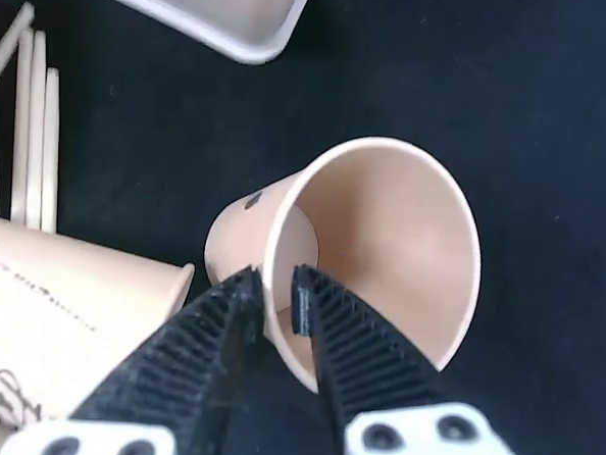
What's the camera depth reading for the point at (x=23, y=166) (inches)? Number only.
7.5

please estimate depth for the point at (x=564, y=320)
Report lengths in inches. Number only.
9.2

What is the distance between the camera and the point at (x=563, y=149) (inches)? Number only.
9.3

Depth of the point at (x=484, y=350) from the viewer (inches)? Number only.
8.9

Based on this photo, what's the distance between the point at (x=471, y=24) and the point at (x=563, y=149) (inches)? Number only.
3.1

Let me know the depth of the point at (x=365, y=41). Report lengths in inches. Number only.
8.6

